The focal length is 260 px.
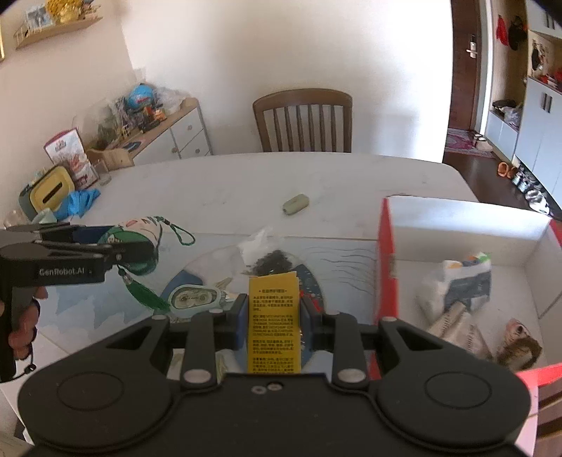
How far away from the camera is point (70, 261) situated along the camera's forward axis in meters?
0.137

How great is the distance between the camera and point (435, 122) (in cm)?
104.8

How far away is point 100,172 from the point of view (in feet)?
2.376

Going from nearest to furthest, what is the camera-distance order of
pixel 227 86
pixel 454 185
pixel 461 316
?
pixel 461 316 → pixel 454 185 → pixel 227 86

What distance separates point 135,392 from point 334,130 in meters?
1.274

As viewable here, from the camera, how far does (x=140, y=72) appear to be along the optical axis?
108.7 cm

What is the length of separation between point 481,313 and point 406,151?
118.2cm

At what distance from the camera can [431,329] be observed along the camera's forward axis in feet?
0.782

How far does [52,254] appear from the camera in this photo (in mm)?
134

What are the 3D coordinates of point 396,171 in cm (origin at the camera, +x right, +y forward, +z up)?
(26.5, 52.1, 15.3)

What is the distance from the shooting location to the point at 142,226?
0.240m

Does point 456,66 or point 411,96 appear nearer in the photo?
point 411,96

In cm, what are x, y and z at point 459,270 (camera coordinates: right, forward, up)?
(21.3, 24.8, -3.4)

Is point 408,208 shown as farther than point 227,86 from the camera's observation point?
No

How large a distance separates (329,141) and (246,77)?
52.2cm

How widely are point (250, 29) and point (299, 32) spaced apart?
0.725 ft

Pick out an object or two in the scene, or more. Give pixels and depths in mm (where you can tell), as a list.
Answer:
- green tassel [142,293]
- plastic bag [266,253]: 378 mm
- red bin [384,266]
- yellow box [275,323]: 136 mm
- small grey-green case [296,205]: 464 mm

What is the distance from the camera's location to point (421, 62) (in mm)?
857
